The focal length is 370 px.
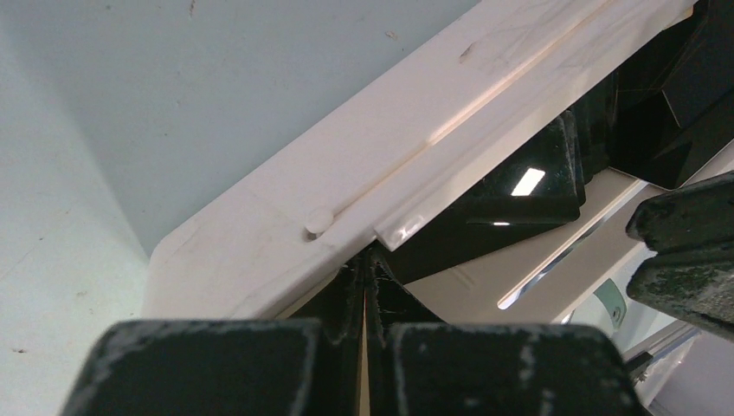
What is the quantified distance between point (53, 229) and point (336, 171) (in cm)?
7.9

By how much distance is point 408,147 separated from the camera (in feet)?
0.29

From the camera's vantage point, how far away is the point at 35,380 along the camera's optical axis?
0.12 metres

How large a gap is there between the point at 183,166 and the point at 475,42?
0.09 metres

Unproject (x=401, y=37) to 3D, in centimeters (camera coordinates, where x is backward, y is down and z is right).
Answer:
(-12.1, -5.6, 1.0)

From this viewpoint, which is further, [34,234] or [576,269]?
[576,269]

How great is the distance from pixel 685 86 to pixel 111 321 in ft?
0.70

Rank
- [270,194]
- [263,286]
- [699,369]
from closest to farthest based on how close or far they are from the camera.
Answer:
1. [263,286]
2. [270,194]
3. [699,369]

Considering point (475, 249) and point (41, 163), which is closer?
point (41, 163)

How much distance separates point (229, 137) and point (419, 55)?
0.07 m

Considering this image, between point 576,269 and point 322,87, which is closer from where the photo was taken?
point 322,87

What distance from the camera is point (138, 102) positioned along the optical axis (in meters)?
0.10

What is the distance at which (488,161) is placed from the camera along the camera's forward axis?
8.4 centimetres

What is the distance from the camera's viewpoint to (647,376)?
550 mm

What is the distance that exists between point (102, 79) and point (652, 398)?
3.017 feet

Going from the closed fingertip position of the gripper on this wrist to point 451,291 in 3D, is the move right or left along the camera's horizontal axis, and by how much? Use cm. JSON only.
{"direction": "right", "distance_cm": 3.5}

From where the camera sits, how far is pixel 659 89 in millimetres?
133

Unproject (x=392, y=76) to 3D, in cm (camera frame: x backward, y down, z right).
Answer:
(-11.8, -4.2, 0.7)

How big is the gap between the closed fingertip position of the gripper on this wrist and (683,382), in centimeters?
84.0

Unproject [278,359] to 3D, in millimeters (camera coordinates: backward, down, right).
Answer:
(-32, 13, -8)

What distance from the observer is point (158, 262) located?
0.347 ft

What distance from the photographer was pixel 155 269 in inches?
4.09

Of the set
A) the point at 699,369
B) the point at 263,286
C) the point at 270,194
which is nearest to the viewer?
the point at 263,286

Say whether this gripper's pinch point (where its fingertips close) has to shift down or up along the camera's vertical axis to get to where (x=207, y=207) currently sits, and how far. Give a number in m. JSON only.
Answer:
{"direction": "up", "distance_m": 0.019}

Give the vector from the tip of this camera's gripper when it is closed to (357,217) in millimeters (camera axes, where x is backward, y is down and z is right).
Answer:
(67, -17, -1)

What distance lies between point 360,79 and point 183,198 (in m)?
0.07

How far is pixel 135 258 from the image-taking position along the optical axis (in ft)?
0.38
